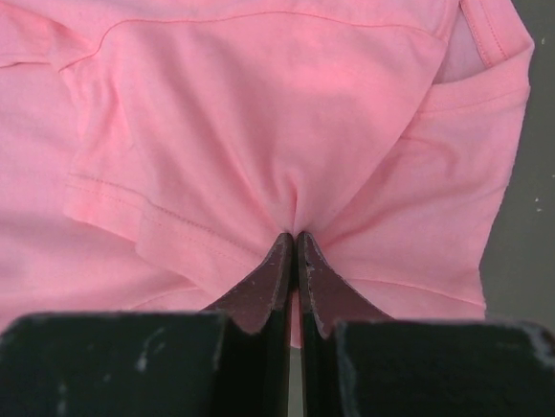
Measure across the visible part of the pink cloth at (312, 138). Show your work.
Real span ≈ 23.5 cm
Opposite edges: (77, 138), (518, 138)
Span in pixels = 518 − 77 = 441 px
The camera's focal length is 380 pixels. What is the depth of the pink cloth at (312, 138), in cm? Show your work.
Depth = focal length × real span ÷ span in pixels = 380 × 23.5 ÷ 441 = 20.2 cm
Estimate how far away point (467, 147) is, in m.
0.19
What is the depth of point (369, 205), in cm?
18.7
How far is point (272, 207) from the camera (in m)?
0.17
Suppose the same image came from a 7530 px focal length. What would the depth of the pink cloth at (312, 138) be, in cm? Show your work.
Depth = focal length × real span ÷ span in pixels = 7530 × 23.5 ÷ 441 = 401.3 cm
